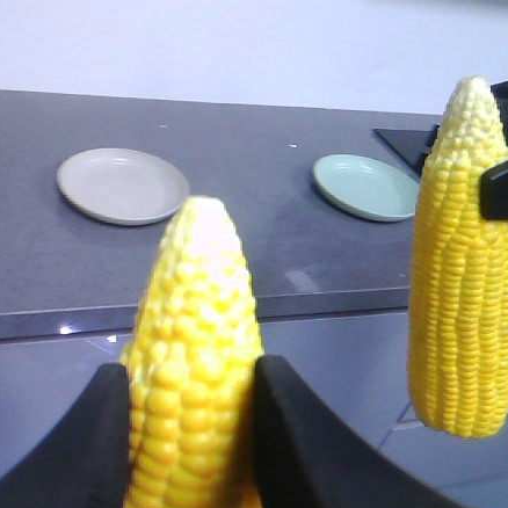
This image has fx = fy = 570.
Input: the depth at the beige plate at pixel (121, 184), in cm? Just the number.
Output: 85.9
